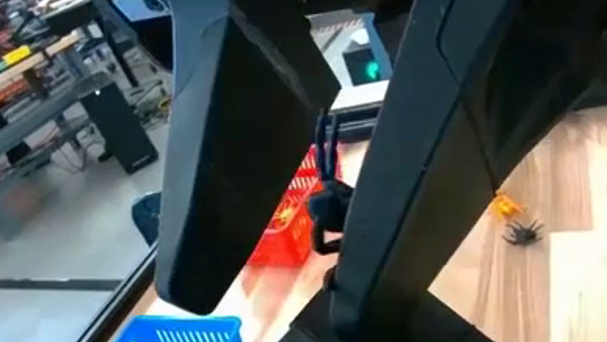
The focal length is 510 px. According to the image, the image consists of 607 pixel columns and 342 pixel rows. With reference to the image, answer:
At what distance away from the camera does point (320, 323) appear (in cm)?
7.5

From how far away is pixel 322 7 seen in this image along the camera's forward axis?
129mm

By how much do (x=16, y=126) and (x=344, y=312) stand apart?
3687mm

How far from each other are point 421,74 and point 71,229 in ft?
10.560

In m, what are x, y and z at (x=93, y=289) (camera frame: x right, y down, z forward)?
(-0.948, 0.537, 2.306)

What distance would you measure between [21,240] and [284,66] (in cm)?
346.1

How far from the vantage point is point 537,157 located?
502 millimetres

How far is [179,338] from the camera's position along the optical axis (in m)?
0.409

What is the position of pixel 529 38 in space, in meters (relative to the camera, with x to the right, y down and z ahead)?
(0.040, -0.023, 0.089)

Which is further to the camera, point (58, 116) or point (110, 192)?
point (58, 116)

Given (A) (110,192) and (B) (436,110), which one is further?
(A) (110,192)

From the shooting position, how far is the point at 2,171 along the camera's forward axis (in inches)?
142.38

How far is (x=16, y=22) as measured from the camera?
3.730 m

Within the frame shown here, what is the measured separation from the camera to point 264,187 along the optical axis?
0.101 m

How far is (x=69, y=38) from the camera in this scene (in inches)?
144.71

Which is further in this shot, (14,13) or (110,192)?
(14,13)

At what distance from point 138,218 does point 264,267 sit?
0.776ft
